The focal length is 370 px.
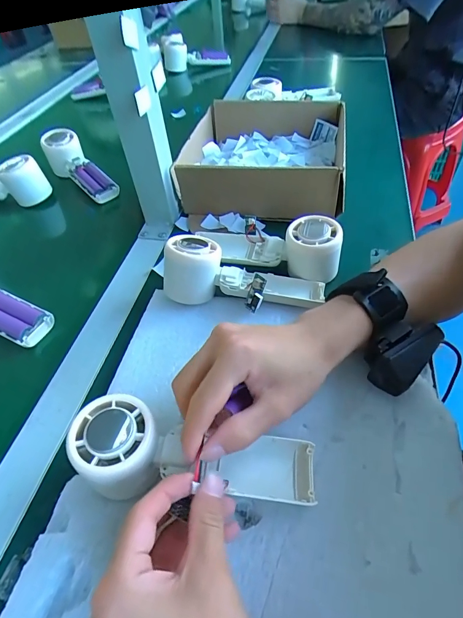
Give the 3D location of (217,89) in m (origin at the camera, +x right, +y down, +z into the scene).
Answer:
(-0.038, -0.578, 0.967)

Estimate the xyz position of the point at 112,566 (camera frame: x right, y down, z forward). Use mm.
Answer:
(-57, 123, 174)

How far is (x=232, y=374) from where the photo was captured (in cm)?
22.4

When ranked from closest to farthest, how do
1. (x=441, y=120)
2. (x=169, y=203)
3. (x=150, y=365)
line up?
(x=150, y=365), (x=169, y=203), (x=441, y=120)

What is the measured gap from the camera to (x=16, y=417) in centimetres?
63.6

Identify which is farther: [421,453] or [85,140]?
[85,140]

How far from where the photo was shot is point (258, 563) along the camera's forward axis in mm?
231

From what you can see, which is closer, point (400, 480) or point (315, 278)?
point (400, 480)

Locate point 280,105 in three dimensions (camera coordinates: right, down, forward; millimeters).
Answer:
(73, -306, 549)

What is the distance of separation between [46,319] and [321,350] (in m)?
0.286

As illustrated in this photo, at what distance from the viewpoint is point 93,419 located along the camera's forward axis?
244 millimetres

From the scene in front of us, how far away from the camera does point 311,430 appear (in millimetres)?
287

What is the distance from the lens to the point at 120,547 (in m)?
0.182

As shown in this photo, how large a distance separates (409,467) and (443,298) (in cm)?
15.8

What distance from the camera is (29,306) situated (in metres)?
0.389

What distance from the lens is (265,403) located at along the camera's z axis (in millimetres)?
230

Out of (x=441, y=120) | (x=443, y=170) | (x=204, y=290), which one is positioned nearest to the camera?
(x=204, y=290)

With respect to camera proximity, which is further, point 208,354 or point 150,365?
point 150,365

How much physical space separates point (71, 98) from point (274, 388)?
0.899 meters

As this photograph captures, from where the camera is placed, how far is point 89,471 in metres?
0.224

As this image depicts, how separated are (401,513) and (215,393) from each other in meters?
0.150

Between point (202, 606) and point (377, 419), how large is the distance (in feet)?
0.601

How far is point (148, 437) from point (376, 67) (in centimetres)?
100.9
